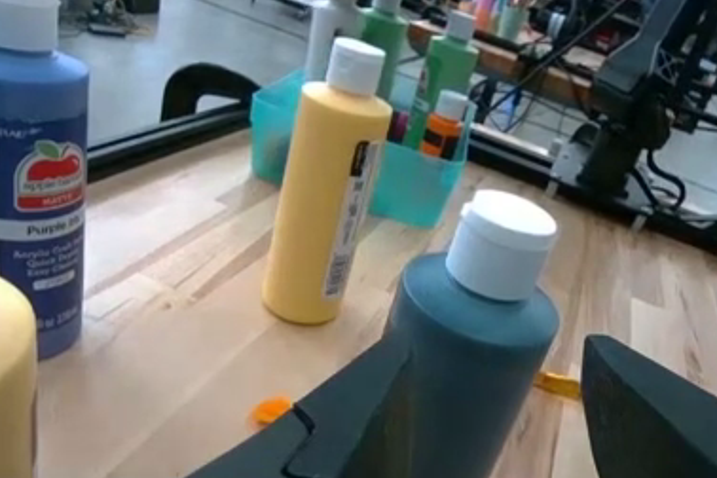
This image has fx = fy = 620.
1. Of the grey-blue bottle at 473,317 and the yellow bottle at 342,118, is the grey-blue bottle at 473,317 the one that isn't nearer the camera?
No.
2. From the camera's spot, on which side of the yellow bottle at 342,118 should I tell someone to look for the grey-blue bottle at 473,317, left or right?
Right.
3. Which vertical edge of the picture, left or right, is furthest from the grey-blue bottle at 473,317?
Left.
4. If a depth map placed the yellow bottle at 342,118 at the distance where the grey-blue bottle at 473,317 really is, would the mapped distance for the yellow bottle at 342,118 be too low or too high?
Too low.
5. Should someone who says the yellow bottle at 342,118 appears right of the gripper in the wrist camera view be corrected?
Yes.
